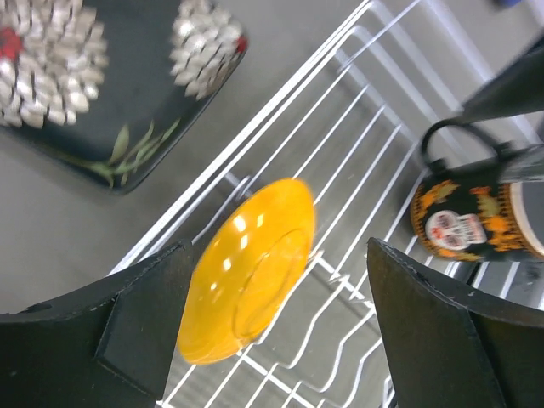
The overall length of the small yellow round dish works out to fourteen centimetres.
